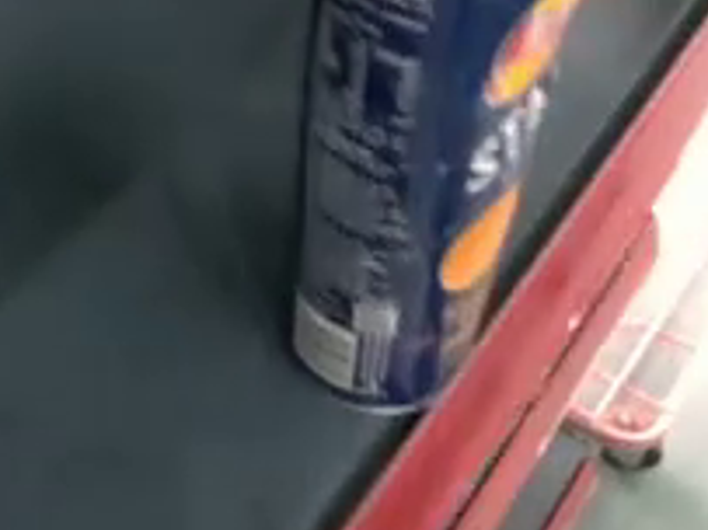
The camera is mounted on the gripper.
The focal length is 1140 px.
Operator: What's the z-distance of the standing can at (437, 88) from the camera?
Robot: 28.1 cm.
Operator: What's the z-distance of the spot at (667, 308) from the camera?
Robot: 152.2 cm.
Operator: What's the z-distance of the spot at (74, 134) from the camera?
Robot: 45.3 cm.
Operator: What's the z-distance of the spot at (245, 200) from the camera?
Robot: 43.7 cm.
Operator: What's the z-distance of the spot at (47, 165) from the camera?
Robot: 44.2 cm.
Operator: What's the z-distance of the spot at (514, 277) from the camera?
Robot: 43.0 cm.
